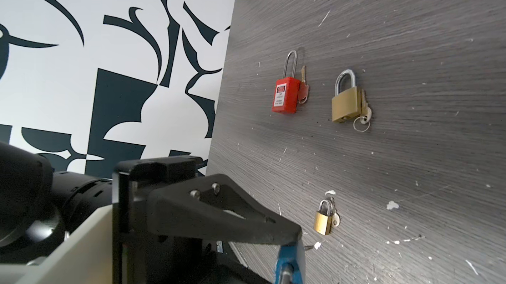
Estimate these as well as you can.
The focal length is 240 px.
[request] Suppose the left side of the image were blacked out. Would the brass padlock at column 347, row 99 be hidden?
[reply] No.
[request] Where would you grab the brass padlock at column 347, row 99, its right or left side, to pull it in toward the middle of the image?
[reply] Left.
